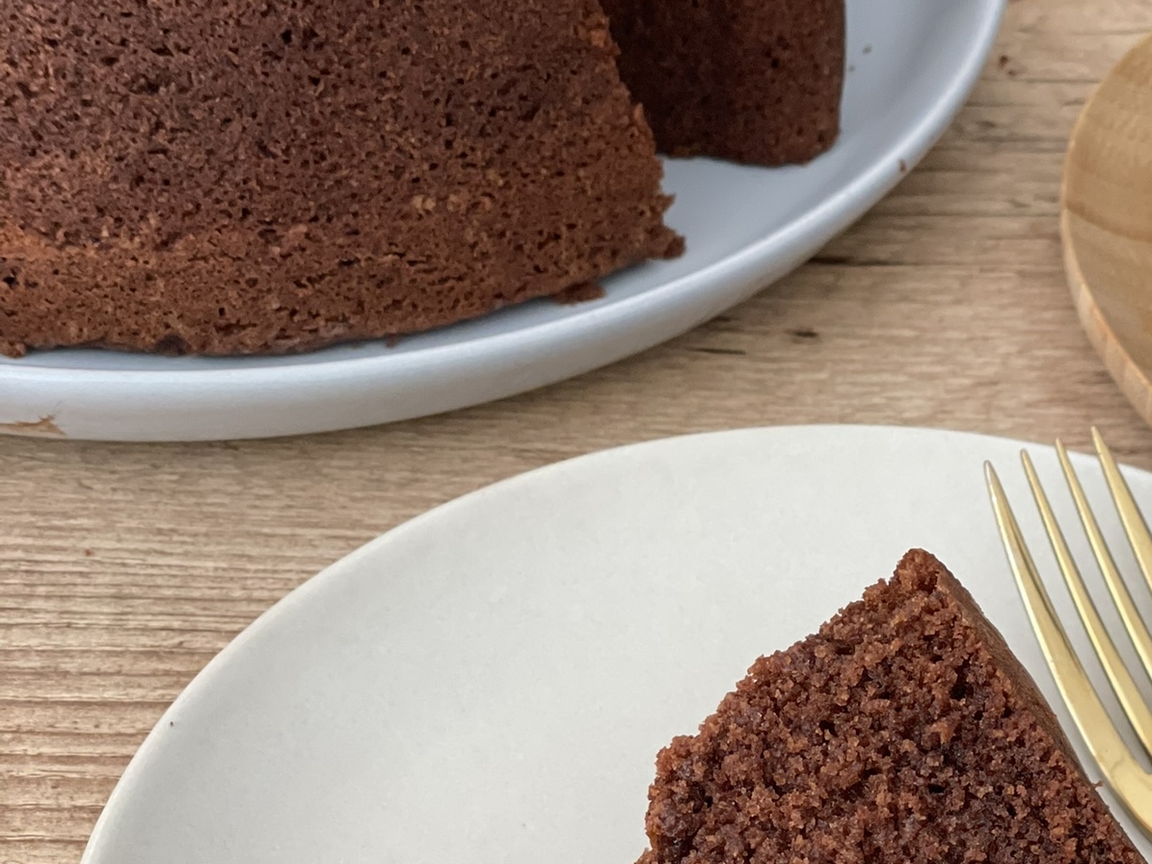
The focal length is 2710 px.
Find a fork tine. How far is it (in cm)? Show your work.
Pixel: (1058, 644)
Edges: (983, 466), (1118, 774)
Span in pixels = sqrt((1118 - 983)^2 + (774 - 466)^2) = 336 px
Real span ≈ 4.2 cm
Depth = focal length * real span / span in pixels = 2710 * 4.2 / 336 = 33.9 cm
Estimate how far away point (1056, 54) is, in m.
0.451
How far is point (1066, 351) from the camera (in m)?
0.405
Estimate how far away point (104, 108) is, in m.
0.358
